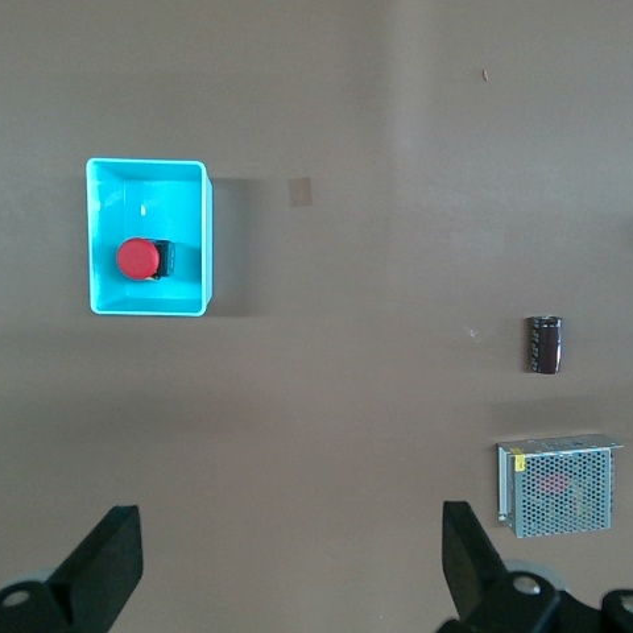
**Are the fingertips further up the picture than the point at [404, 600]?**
Yes.

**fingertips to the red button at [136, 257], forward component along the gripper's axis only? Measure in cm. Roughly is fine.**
31 centimetres.

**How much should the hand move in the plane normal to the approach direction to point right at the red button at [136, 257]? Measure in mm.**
166 millimetres to the left and 94 millimetres up.

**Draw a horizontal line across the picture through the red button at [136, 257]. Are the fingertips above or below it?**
Below.

